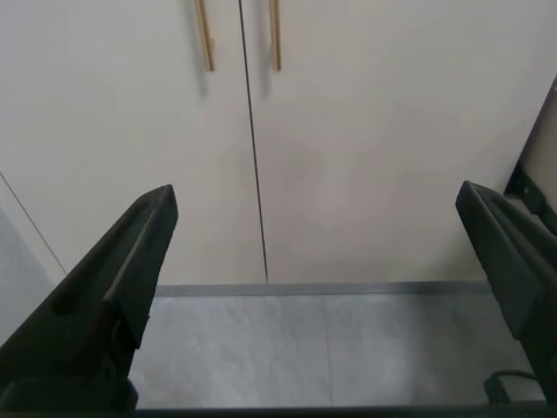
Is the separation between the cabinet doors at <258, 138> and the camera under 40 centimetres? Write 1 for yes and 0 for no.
0

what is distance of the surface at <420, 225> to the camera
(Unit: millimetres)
669 millimetres.

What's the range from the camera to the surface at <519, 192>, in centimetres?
59.7 centimetres.

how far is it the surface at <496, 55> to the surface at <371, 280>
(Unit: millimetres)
479 millimetres.

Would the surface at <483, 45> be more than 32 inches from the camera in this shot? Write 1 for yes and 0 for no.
0

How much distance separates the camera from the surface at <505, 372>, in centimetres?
74.1 centimetres.

